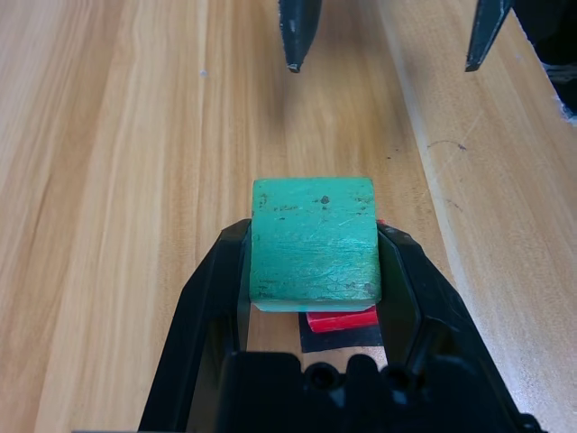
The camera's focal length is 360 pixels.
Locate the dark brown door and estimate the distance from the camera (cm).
I can't tell, because I don't see any dark brown door.
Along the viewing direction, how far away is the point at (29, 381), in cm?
Roughly 18.7 cm
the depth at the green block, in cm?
Roughly 10.8 cm
